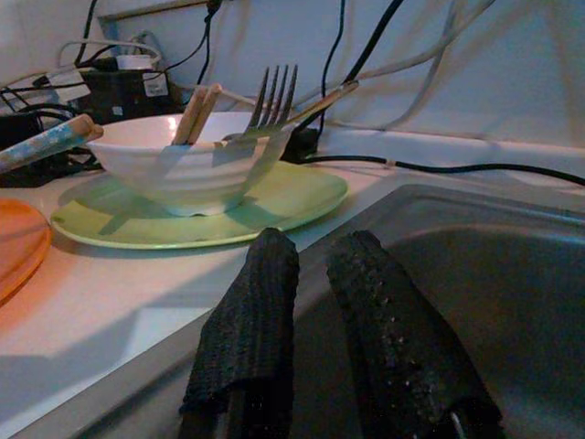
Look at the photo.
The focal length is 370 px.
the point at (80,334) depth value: 175 mm.
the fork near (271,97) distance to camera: 206 mm.
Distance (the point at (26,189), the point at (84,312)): 271 mm.
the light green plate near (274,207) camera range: 299 mm.
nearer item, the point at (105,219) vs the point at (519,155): The point at (105,219).
